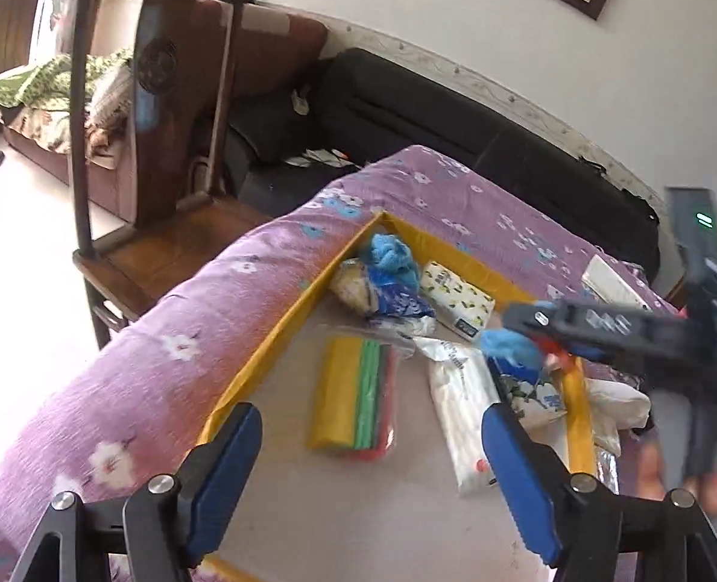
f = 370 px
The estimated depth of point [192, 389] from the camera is eighteen centimetres.
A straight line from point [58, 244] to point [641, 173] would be two hundred sixty-five centimetres long.
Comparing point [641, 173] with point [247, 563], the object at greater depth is point [641, 173].
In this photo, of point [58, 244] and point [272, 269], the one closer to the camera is point [272, 269].
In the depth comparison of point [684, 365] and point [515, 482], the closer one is point [515, 482].
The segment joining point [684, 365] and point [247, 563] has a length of twenty-one centimetres.
